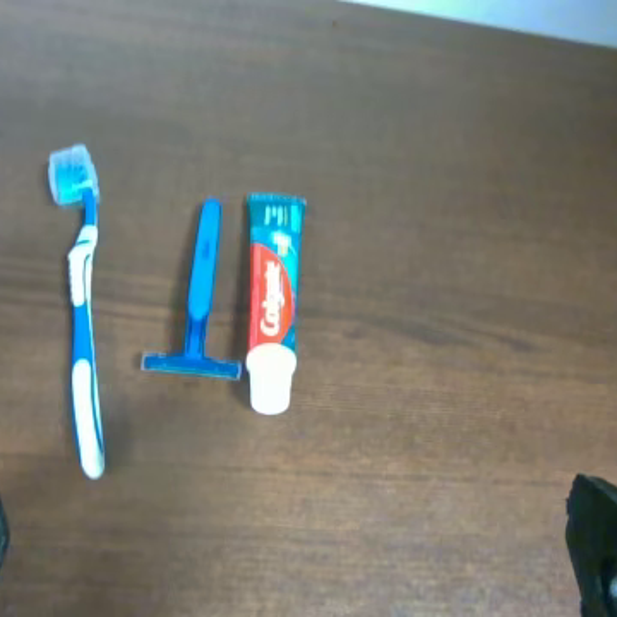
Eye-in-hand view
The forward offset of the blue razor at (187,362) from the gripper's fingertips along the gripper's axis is 15 cm.
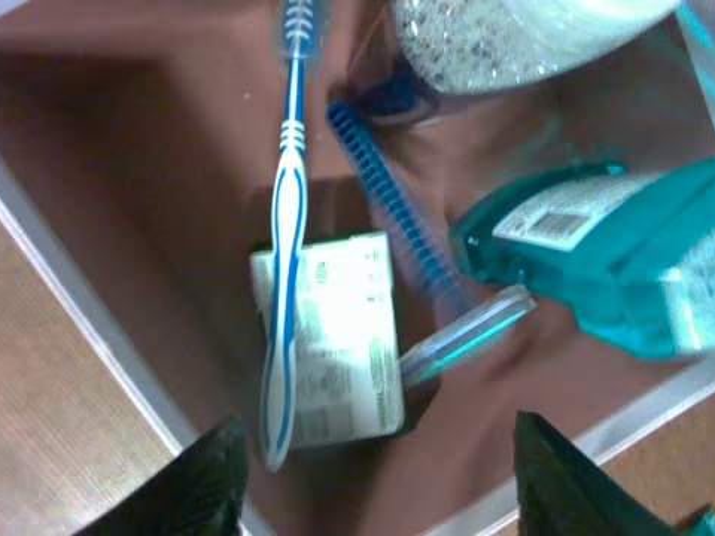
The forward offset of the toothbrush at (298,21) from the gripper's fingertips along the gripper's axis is 16 cm.
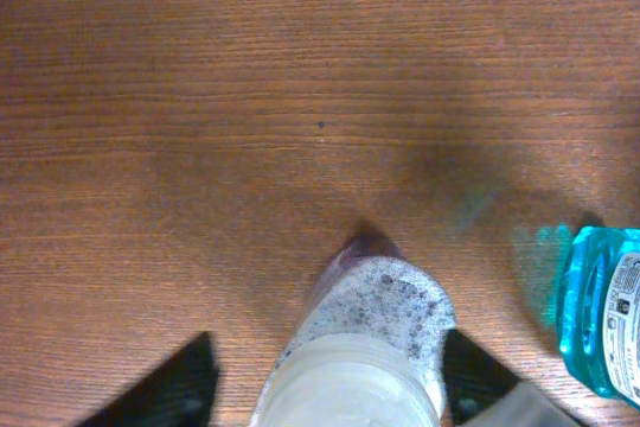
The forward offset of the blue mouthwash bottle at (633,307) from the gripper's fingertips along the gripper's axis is 4 cm.
